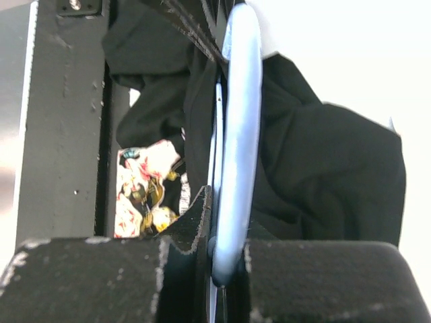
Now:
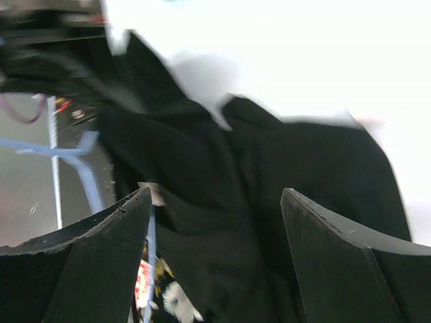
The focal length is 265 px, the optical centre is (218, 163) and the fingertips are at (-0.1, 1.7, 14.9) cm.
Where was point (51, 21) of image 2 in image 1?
out of view
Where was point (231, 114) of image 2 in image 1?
[269, 73]
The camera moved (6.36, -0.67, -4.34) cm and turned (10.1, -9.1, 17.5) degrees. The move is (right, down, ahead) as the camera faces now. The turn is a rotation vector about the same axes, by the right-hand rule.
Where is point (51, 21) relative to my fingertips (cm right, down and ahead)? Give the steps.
Same point in image 1: out of view, so can't triangulate
Depth ~ 19.3 cm
Right of the camera ~ -12.4 cm
Down from the camera ~ -10.5 cm
Offset = (right, down, depth) - fingertips = (-12.4, -10.5, 19.3) - (-0.1, 1.7, 14.9) = (-12.3, -12.2, 4.4) cm
Would the fingertips close on that exact spot? no
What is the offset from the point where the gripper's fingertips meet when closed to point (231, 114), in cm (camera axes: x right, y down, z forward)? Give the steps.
Same point in image 1: (269, 73)
Lens distortion: small
With the camera's turn undone = (269, 73) rotated by (-10.1, 9.1, -17.5) degrees = (288, 103)
Shift in x = 288 - 231 = 57 px
Pixels from centre = 288 - 218 = 70 px
Depth = (focal length * move right - pixels from centre * move ahead) / shift = (265 * 6.36 - 70 * (-4.34)) / 57 = (1685.4 - (-303.8)) / 57 = 1989.2 / 57 = 34.9 cm
Right of the camera = (x - centre x) * depth / focal length = (231 - 218) * 34.9 / 265 = 1.7 cm
Down from the camera = (y - centre y) * depth / focal length = (114 - 163) * 34.9 / 265 = -6.5 cm
Offset = (right, down, depth) - fingertips = (1.7, -6.5, 34.9) - (-0.1, 1.7, 14.9) = (1.8, -8.2, 20.0) cm
Would the fingertips close on that exact spot? no
